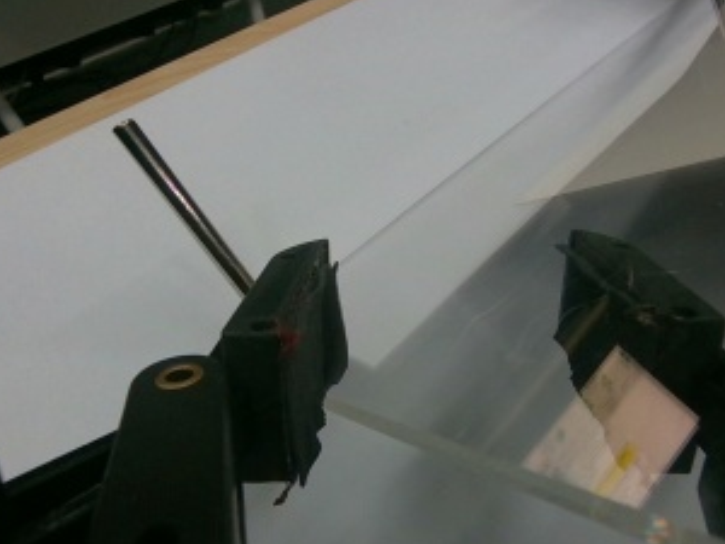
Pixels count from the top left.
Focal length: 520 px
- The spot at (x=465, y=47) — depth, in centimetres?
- It's 27.7 cm away.
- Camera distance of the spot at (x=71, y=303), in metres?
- Maybe 0.184 m.
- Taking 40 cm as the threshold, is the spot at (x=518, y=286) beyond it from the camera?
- No
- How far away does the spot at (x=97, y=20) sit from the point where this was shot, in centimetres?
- Its depth is about 143.6 cm.
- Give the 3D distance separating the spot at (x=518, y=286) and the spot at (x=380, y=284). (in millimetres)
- Looks like 44 mm.
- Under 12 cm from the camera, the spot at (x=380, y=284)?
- No
